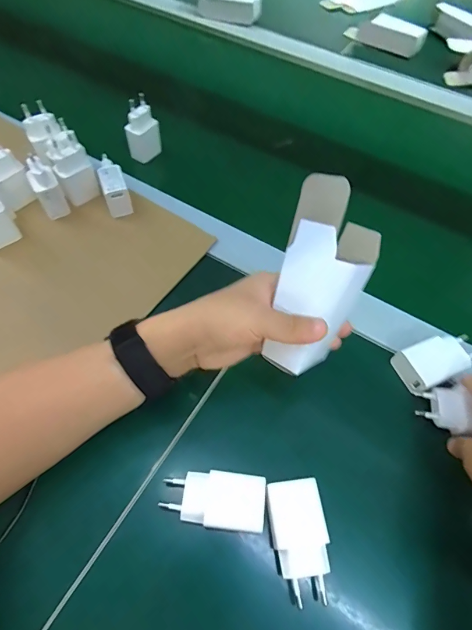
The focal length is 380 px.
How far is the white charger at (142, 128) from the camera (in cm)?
49.8
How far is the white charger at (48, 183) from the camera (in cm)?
42.9
